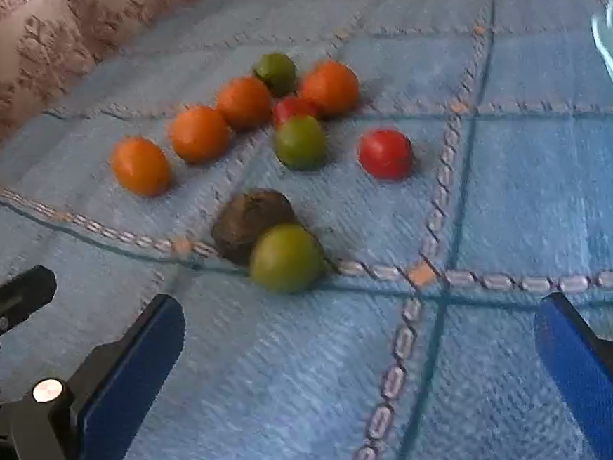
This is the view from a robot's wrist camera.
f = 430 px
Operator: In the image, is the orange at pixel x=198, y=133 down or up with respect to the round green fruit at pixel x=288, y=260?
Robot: up
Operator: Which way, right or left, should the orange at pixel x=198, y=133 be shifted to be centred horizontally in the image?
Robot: right
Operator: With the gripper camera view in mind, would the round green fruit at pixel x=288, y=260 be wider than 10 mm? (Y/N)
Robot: Y
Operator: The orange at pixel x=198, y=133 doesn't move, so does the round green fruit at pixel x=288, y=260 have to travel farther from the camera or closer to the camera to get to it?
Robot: farther
